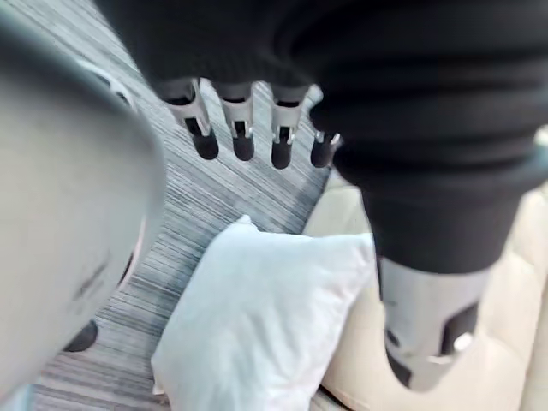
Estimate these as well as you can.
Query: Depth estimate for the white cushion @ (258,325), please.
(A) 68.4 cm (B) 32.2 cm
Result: B
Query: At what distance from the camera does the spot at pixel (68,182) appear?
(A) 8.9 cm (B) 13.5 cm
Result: A
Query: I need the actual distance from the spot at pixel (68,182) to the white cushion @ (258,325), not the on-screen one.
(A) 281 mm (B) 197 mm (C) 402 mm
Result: A
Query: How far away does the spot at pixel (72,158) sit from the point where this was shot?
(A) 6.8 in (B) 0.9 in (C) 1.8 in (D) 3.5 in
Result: D
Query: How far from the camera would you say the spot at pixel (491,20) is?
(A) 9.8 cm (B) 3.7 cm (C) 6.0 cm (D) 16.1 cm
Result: B
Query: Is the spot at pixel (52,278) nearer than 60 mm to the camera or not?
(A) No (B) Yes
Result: A
